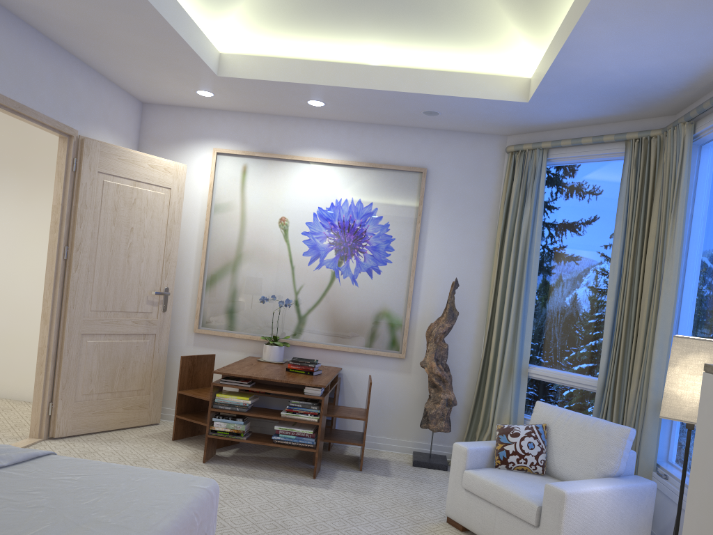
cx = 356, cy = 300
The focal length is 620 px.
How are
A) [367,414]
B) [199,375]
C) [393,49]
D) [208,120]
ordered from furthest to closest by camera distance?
[208,120]
[199,375]
[367,414]
[393,49]

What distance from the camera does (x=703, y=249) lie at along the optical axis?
132 inches

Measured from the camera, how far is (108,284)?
4.31 metres

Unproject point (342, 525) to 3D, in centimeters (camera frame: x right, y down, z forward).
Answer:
(-7, 117, 322)

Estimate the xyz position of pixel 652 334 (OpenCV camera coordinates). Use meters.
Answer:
(1.73, 0.19, 3.60)

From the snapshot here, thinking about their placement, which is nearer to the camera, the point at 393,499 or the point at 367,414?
the point at 393,499

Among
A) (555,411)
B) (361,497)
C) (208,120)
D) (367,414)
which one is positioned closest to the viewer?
(555,411)

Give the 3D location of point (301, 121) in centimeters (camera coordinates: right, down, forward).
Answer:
(-43, -139, 480)

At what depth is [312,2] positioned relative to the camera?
3.73 m

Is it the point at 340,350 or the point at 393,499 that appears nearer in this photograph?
the point at 393,499

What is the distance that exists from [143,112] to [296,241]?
1.61 m

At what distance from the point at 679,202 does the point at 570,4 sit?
1.23m

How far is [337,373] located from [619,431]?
6.66 ft

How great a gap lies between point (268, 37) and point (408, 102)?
998 millimetres

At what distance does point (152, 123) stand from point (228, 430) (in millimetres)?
2565

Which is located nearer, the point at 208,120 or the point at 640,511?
the point at 640,511

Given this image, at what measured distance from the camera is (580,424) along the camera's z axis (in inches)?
128

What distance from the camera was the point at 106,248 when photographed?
426 cm

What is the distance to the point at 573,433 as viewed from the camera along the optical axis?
3252 millimetres

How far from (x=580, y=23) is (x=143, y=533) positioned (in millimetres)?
2616

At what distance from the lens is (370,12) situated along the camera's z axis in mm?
3734

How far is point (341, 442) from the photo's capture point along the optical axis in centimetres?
419

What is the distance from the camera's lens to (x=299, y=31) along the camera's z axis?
3918 millimetres
